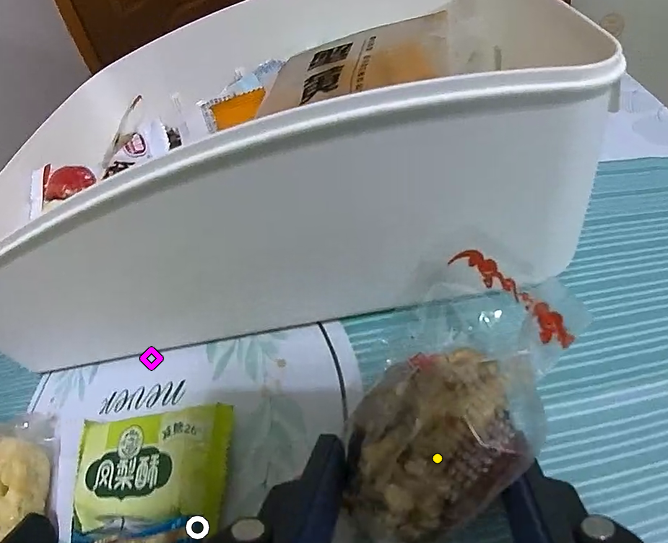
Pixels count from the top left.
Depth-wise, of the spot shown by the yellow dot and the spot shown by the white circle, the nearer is the spot shown by the yellow dot.
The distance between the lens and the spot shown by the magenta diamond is one hundred eighty-six millimetres.
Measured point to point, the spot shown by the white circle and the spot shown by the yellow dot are eighty-one millimetres apart.
